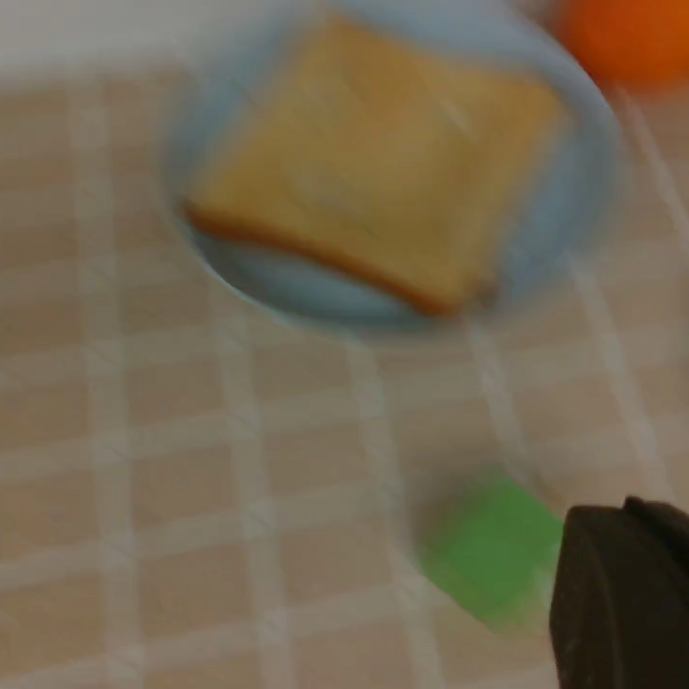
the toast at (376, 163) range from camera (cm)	37.8
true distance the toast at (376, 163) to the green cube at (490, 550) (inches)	6.9
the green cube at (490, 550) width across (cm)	3.7
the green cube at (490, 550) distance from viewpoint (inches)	11.3
